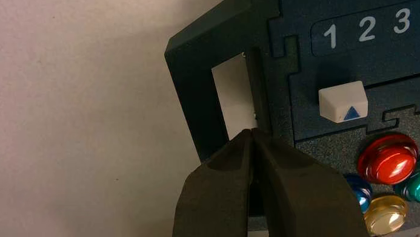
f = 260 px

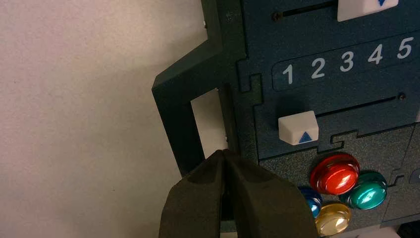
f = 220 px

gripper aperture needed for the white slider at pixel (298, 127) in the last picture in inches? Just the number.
0.8

